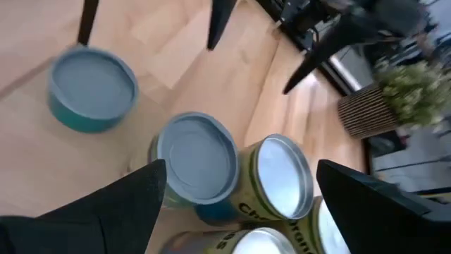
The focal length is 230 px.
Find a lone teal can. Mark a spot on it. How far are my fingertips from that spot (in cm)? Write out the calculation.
Where the fingertips would meet: pixel (245, 168), depth ≈ 10.9 cm
Lone teal can: pixel (92, 89), depth ≈ 18.6 cm
Ahead = object depth − fingertip depth = 18.6 − 10.9 = 7.7 cm
Right of the fingertips ≈ -11.8 cm
Down from the fingertips ≈ -5.1 cm
Distance = √(ahead² + right² + down²) = √(7.7² + (-11.8)² + (-5.1)²) = 15.0 cm
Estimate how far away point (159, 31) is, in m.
0.343
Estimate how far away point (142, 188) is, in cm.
8.2
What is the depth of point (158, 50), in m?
0.330
